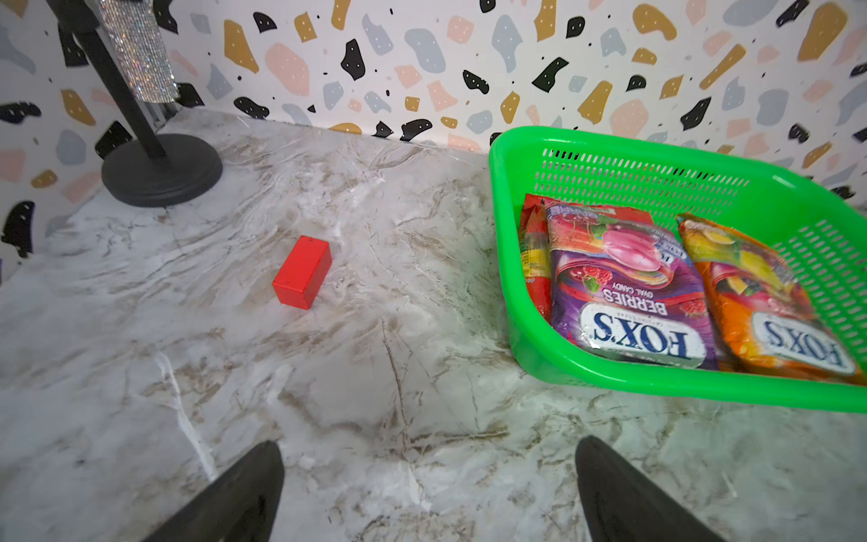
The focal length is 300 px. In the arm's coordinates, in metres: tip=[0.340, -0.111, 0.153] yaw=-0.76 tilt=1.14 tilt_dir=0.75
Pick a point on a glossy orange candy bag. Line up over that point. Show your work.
Glossy orange candy bag: pixel (775, 334)
Spot straight below the gripper: (402, 500)
Error right in the picture ≈ 0.270 m
Error up in the picture ≈ 0.094 m
Picture right, in the arm's axes = (cos(yaw), sin(yaw)) = (cos(-0.76), sin(-0.76)) = (0.725, -0.689)
Picture up, in the arm's axes = (-sin(yaw), cos(yaw)) = (0.689, 0.725)
Move = error right × picture right + error up × picture up = 0.270 × (0.725, -0.689) + 0.094 × (0.689, 0.725) = (0.261, -0.118) m
Goal = tip + move = (0.340, -0.111) + (0.261, -0.118) = (0.601, -0.229) m
Length of the move = √(0.261² + (-0.118)²) = 0.286 m
Already lined up (within 0.02 m)? 0.286 ≥ 0.02, so no
